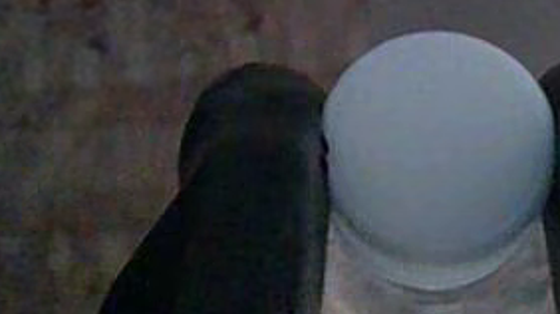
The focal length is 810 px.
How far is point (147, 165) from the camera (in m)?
0.679
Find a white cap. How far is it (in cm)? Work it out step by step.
Position in the image: (435, 122)
Edge pixels: (438, 32), (438, 289)
Size in pixels = 289 - 32 = 257 px
Real size: about 2.9 cm
Distance from the camera = focal length * real size / size in pixels = 810 * 2.9 / 257 = 9.1 cm
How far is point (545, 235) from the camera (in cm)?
9.2
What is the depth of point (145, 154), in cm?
68.0
